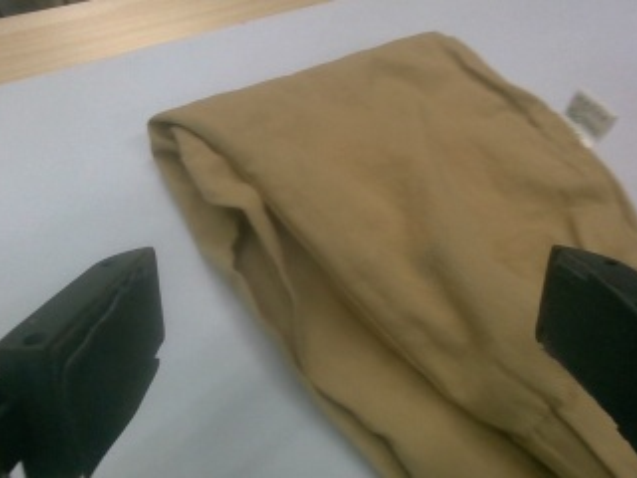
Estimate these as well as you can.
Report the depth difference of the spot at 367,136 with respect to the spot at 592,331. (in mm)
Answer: 116 mm
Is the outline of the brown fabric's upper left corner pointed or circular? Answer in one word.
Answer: Pointed
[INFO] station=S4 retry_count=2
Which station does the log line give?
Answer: Station S4
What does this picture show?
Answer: A folded tan piece of fabric with a small white tag lies on a pale surface, with two dark gripper fingers at the sides of the view.
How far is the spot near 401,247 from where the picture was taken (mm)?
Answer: 160 mm
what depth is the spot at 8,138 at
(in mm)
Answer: 194 mm
